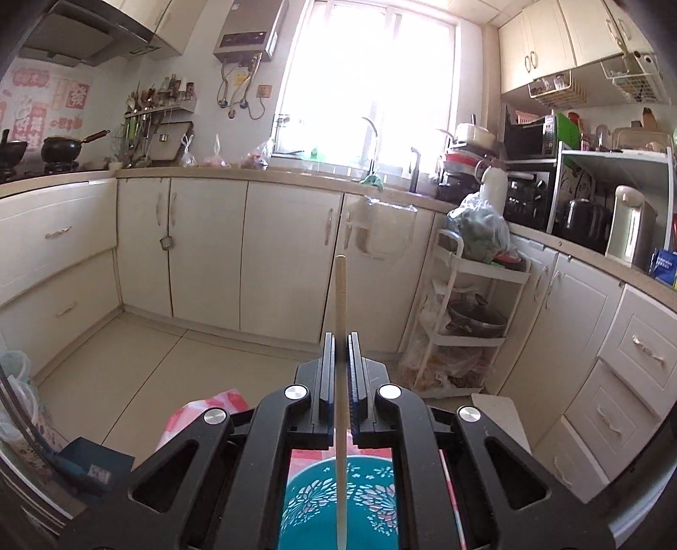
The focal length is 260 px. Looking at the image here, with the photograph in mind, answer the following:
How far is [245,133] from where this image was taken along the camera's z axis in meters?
1.300

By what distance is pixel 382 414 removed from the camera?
74 millimetres

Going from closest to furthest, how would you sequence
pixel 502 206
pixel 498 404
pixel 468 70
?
1. pixel 498 404
2. pixel 502 206
3. pixel 468 70

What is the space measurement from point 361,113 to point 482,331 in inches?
53.26

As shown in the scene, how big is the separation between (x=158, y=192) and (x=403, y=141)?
1359 mm

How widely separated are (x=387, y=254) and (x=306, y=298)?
390mm

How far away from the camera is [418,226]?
3.219 ft

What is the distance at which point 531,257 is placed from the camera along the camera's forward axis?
80.8cm

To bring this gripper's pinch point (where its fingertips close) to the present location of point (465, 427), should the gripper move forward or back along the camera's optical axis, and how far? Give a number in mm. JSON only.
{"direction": "back", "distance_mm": 70}

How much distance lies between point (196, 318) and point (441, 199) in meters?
1.418

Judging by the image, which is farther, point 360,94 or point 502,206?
point 360,94

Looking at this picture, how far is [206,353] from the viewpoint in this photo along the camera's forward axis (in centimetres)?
103.4

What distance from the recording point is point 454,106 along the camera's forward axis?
1.299 metres

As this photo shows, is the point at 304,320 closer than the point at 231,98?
Yes

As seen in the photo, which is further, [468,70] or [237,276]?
[468,70]

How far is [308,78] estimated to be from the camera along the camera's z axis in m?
1.276

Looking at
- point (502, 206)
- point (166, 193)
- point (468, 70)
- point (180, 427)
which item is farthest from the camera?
point (468, 70)

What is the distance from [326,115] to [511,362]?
5.273 ft

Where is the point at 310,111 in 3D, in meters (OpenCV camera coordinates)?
(-0.156, -0.985, 1.349)

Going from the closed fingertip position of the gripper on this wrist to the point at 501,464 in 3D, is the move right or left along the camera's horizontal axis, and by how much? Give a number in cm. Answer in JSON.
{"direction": "right", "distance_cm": 4.8}

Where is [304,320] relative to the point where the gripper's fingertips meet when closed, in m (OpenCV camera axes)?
(-0.140, 0.162, 0.978)

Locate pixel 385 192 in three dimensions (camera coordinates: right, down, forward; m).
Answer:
(0.182, -0.306, 0.925)

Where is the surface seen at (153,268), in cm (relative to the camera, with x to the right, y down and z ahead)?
(-85.9, -2.8, 100.8)

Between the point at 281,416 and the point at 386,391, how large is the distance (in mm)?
35

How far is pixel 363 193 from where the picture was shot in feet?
3.088

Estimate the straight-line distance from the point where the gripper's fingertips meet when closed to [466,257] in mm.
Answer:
777

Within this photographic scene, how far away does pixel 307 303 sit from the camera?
1.081 meters
